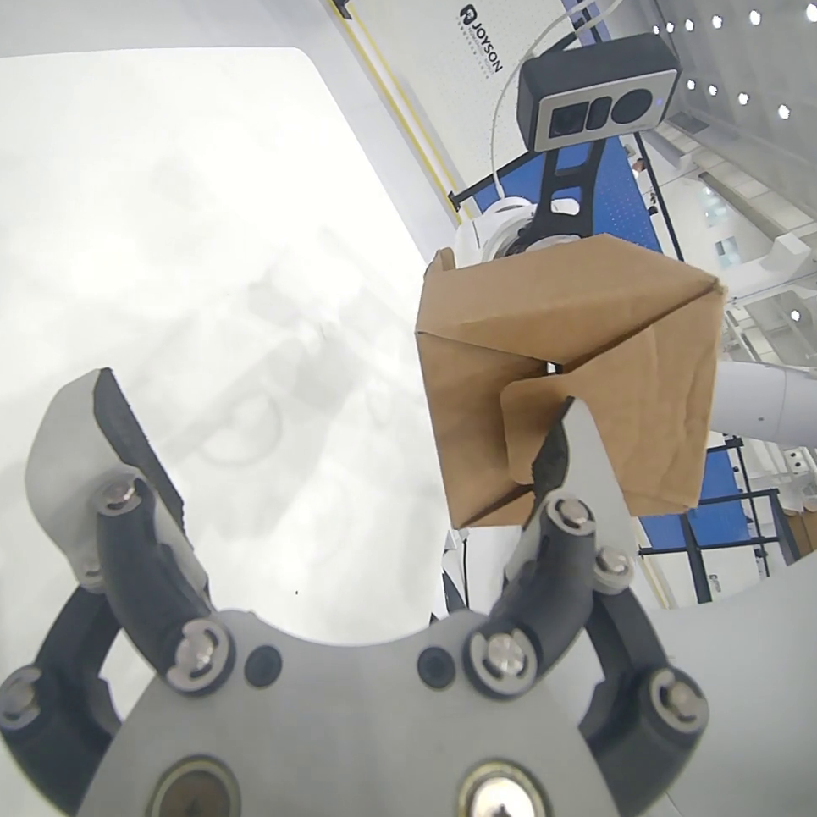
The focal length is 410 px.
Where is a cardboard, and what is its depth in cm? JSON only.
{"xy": [628, 322], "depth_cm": 11.0}
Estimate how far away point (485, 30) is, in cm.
223.2
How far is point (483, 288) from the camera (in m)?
0.13
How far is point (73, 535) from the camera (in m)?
0.07
